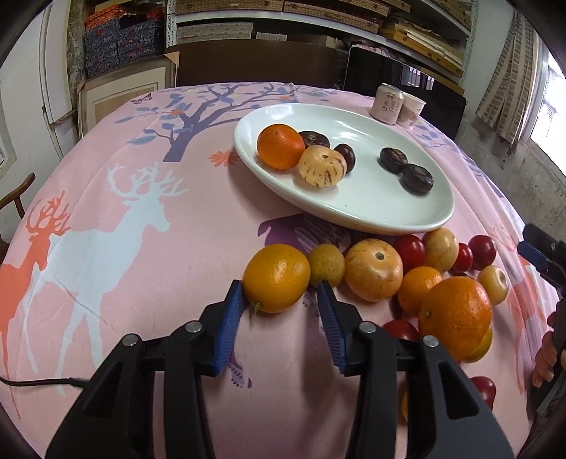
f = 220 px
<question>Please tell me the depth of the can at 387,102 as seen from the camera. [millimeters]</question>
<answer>Its depth is about 381 millimetres.</answer>
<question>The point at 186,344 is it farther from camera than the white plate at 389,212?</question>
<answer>No</answer>
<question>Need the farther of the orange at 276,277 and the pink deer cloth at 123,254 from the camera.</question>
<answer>The pink deer cloth is farther.</answer>
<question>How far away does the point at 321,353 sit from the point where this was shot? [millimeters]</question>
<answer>Maybe 111 millimetres.</answer>
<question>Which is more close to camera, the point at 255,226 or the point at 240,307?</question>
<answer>The point at 240,307 is in front.</answer>
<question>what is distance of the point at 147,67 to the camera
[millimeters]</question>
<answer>It's 700 millimetres away.</answer>
